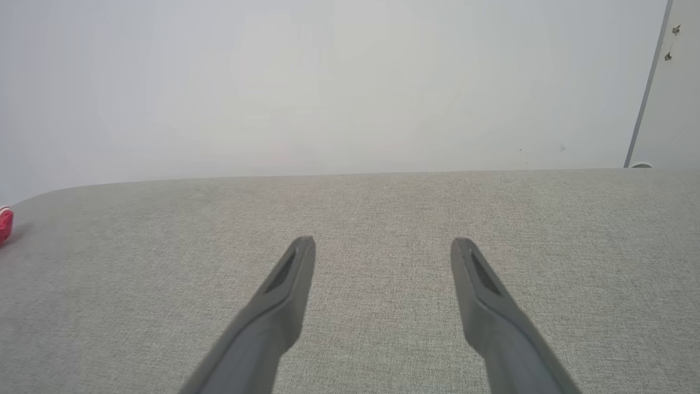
The spot at (415, 367) lies at roughly 19.6 centimetres from the camera.
The spot at (138, 12) lies at roughly 53.9 centimetres from the camera.
The spot at (460, 92) lies at roughly 51.4 centimetres from the camera.
The spot at (16, 241) lies at roughly 42.8 centimetres from the camera.
The spot at (362, 85) lies at roughly 53.5 centimetres from the camera.
The spot at (672, 47) lies at roughly 43.8 centimetres from the camera.
Going straight from the spot at (362, 85) to the spot at (460, 92) covers 15.2 centimetres.
